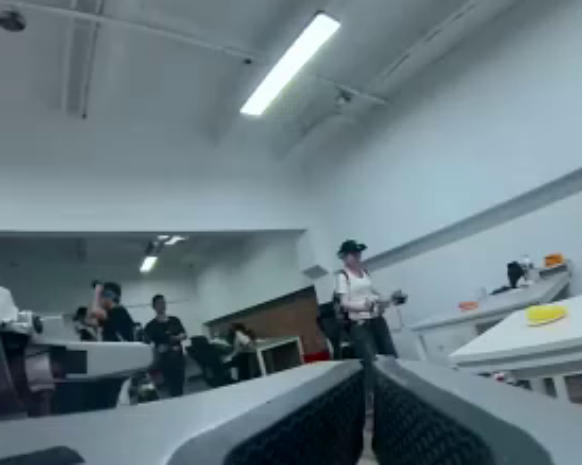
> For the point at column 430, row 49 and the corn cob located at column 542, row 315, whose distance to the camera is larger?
the point at column 430, row 49
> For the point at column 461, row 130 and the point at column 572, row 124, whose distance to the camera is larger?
the point at column 461, row 130
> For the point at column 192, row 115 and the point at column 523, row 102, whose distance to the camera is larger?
the point at column 192, row 115
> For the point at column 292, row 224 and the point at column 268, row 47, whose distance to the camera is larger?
the point at column 292, row 224
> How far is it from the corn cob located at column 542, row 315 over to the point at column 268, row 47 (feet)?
10.0 ft
